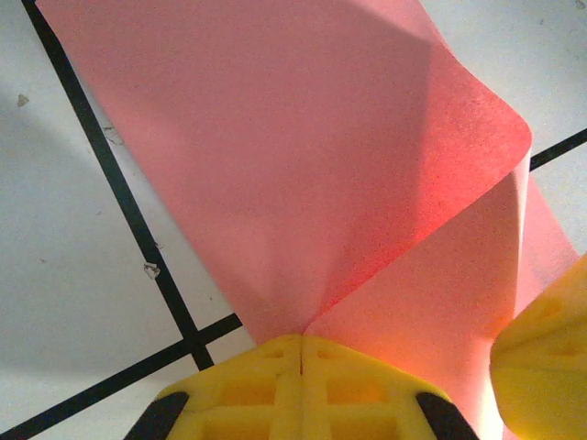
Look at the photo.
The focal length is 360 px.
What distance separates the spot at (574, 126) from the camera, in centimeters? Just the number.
12.0
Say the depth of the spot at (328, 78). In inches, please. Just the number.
4.1
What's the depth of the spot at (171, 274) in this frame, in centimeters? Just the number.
9.1
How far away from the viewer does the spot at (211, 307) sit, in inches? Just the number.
3.6
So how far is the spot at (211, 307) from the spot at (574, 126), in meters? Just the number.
0.130
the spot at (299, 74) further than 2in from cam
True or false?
true
